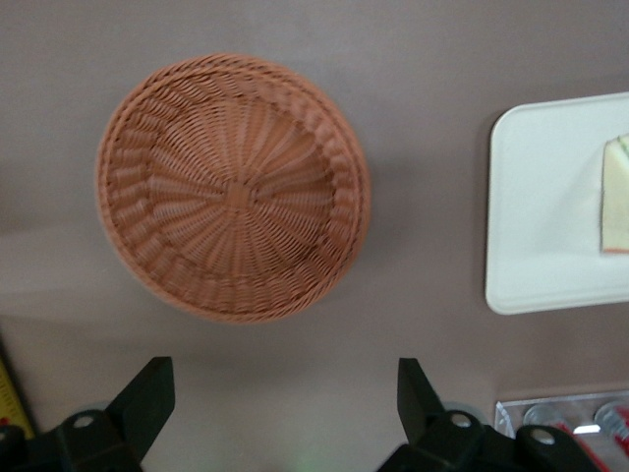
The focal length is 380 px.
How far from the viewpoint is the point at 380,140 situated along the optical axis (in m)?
0.440

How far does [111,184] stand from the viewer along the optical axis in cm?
40.4

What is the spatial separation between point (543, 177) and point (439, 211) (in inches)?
5.06

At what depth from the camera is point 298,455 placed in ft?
1.974

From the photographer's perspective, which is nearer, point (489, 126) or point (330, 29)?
point (330, 29)

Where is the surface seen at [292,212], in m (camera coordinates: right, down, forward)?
(-0.030, -0.034, 0.455)

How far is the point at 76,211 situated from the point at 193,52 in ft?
0.786

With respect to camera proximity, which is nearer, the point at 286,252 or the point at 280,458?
the point at 286,252

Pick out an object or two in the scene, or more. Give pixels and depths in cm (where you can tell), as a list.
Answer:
- tray (541,217): 47.2 cm
- basket (235,188): 44.4 cm
- sandwich (616,197)

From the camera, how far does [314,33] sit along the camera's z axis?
0.402m

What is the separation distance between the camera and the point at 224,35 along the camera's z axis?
1.317 ft

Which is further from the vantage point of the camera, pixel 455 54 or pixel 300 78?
pixel 455 54

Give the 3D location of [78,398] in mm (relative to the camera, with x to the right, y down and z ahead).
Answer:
(-354, 233, 560)

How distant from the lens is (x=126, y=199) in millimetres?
424

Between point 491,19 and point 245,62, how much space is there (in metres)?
0.264

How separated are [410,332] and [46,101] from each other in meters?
0.525

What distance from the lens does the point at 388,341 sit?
53.2 cm

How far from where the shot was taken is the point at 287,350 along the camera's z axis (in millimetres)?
535
